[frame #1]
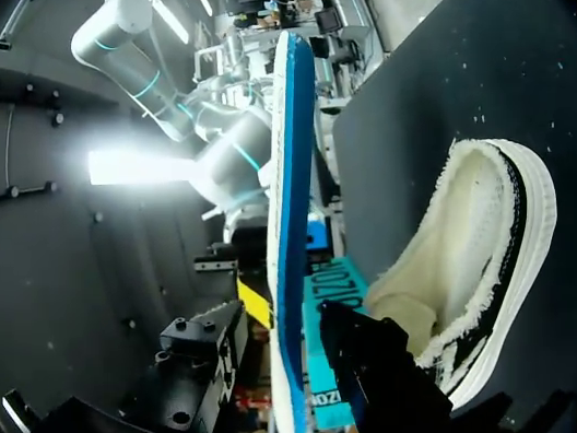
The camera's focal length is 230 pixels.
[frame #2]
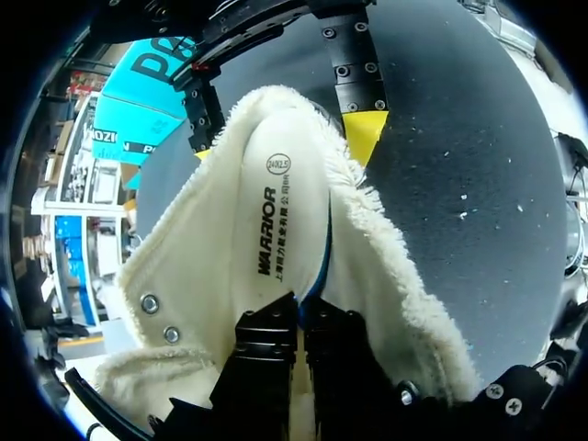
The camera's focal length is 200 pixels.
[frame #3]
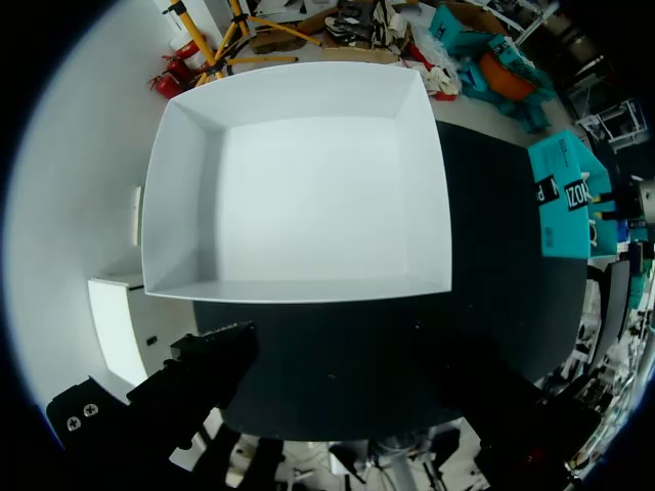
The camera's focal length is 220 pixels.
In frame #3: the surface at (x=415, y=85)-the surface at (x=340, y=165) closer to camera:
the surface at (x=415, y=85)
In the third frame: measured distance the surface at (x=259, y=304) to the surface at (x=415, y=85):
0.420 m
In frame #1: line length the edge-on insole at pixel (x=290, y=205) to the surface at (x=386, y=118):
0.289 m
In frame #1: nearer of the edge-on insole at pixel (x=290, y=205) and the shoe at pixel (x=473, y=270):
the edge-on insole
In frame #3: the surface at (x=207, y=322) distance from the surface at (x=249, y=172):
0.288 m
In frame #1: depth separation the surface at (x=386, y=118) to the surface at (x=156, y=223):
2.720 m
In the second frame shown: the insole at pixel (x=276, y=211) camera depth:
0.104 m
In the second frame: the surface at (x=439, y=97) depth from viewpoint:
0.078 m
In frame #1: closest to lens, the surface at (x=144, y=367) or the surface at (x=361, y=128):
the surface at (x=361, y=128)
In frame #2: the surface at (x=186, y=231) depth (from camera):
0.079 m
